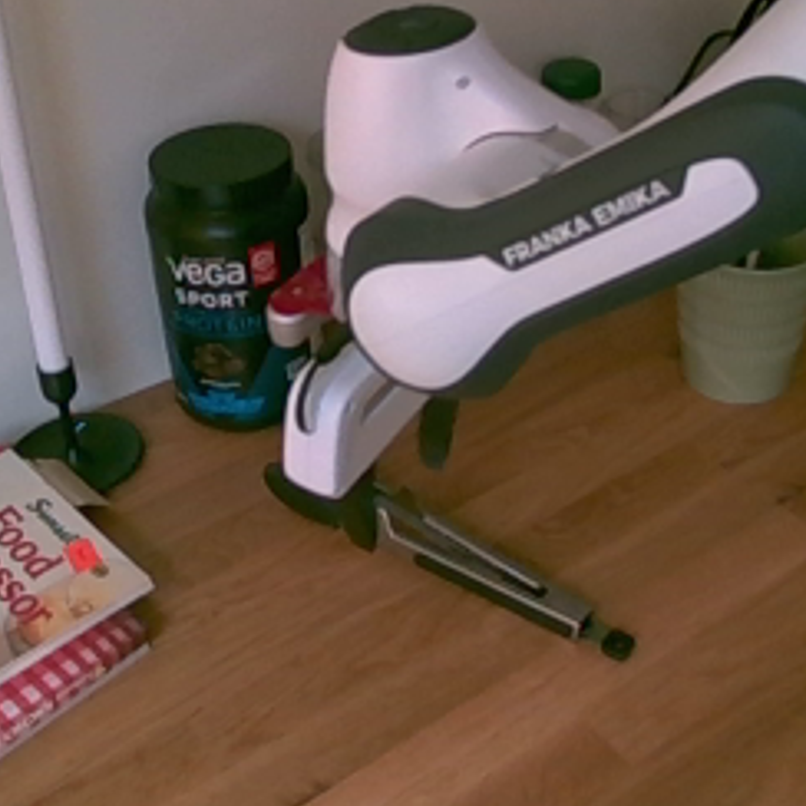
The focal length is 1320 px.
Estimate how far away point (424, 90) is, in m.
0.651
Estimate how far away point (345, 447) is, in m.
0.729
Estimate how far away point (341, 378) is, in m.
0.718
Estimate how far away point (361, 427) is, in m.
0.741
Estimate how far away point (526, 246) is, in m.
0.545
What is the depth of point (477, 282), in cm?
56.5
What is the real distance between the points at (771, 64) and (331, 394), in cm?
32.5
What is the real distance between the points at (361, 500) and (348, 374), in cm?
11.6
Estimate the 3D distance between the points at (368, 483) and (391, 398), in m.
0.064
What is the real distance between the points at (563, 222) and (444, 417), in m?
0.365
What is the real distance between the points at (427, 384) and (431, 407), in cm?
27.6
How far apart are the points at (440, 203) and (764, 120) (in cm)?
16.8
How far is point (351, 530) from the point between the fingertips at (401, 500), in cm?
5.1
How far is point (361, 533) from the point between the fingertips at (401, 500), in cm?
5.2
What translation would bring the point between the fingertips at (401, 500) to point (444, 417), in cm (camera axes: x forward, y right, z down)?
-0.2, 2.9, -5.5
